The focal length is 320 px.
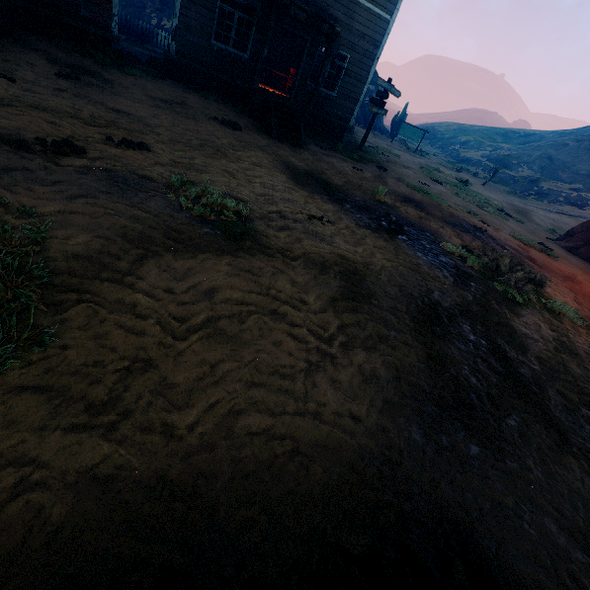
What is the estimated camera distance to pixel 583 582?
6.81ft

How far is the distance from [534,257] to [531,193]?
3112 cm

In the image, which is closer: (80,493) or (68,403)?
(80,493)

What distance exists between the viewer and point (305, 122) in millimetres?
12649

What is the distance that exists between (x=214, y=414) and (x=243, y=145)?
8.12 meters

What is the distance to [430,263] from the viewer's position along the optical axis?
6030 mm

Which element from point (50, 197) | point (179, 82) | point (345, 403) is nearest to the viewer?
point (345, 403)

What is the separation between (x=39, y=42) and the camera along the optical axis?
874cm

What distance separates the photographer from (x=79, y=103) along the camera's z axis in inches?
255

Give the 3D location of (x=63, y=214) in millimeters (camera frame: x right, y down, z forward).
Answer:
(-2358, -813, 3221)

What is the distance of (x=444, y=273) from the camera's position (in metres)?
5.84

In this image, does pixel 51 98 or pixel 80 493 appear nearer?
pixel 80 493

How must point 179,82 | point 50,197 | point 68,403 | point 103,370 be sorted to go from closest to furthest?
point 68,403, point 103,370, point 50,197, point 179,82

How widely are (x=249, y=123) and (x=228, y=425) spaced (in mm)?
11683

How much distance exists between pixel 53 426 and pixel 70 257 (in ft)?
5.43

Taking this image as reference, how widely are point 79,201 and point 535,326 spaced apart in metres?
6.95

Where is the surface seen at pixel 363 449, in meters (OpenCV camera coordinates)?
(0.50, 1.14, 2.32)

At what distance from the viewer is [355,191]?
8.91 metres

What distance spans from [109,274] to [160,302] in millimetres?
552

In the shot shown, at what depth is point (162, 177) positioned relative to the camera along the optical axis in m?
4.85

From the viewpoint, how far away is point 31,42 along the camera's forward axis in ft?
27.6

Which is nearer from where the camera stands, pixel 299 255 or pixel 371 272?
pixel 299 255

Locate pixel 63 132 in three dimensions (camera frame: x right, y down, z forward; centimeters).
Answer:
(-353, -247, 483)
